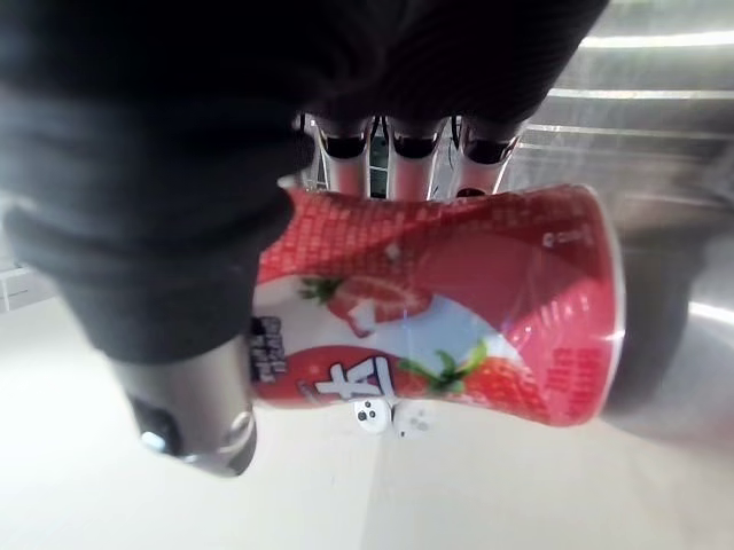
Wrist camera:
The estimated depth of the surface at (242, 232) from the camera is 2.2 in.
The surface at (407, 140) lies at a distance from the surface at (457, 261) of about 2.6 in.
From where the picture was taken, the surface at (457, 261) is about 3.4 in away.
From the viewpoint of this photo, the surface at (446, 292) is 3.4 in away.
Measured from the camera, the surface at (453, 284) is 3.4 in away.
